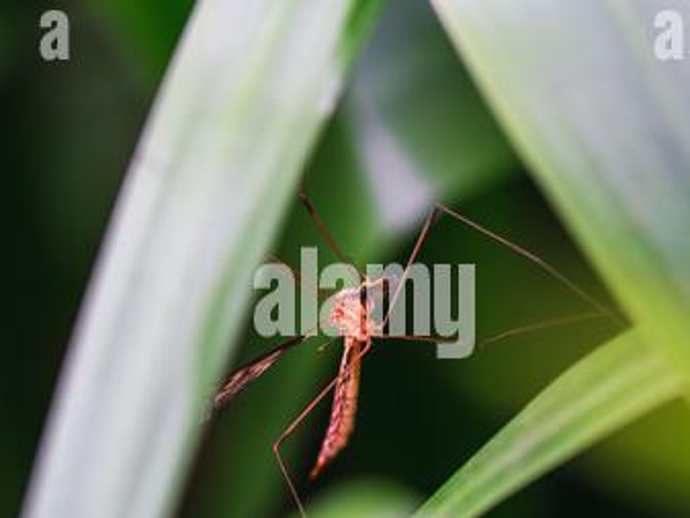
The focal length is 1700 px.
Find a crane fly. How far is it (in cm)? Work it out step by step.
Location: (365, 334)
Opposite edges: (213, 408), (525, 248)
Size in the image = sqrt((525 - 213)^2 + (408 - 248)^2) = 351 px
Physical size ≈ 4.1 cm
Depth = focal length * physical size / size in the image = 1700 * 4.1 / 351 = 19.9 cm
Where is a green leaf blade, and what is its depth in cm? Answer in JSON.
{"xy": [551, 433], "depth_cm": 16.7}
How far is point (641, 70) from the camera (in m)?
0.152
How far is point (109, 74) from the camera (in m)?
0.209
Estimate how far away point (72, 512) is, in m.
0.154
